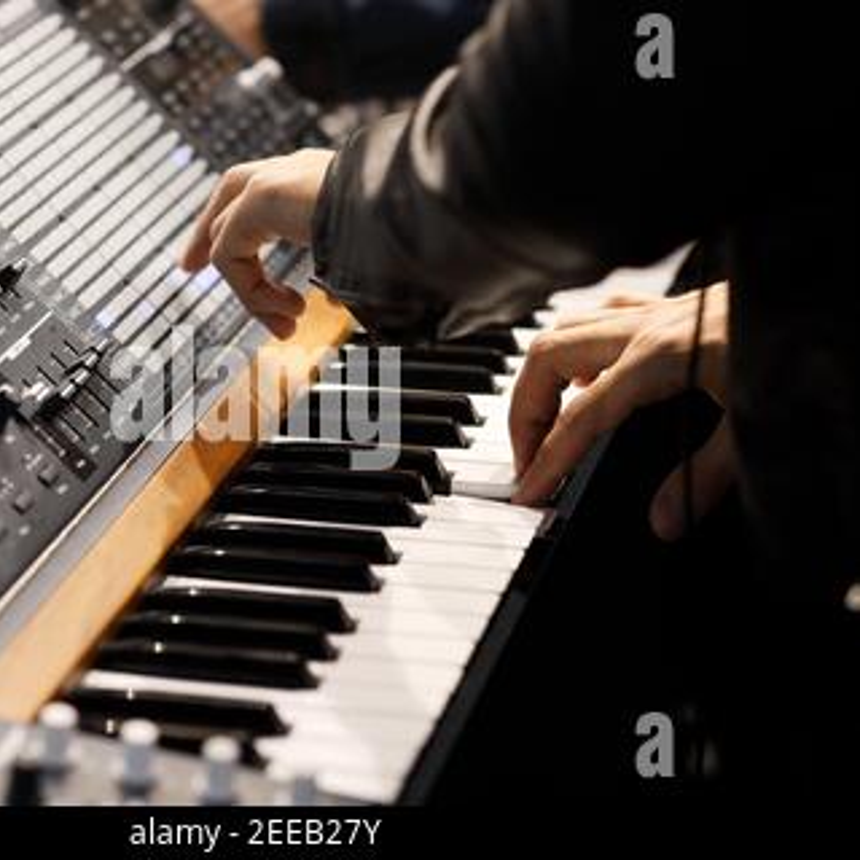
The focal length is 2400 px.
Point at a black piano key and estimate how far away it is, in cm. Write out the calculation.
Position in the image: (208, 665)
Edges: (98, 654), (313, 673)
Size in the image = √((313 − 98)² + (673 − 654)²) = 216 px
Physical size ≈ 8.6 cm
Distance from the camera = focal length × physical size ÷ size in the image = 2400 × 8.6 ÷ 216 = 95.6 cm
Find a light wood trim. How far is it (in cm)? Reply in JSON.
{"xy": [146, 533], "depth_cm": 101.3}
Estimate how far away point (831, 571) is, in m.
0.916
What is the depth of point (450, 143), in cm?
89.6
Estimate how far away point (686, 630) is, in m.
1.133
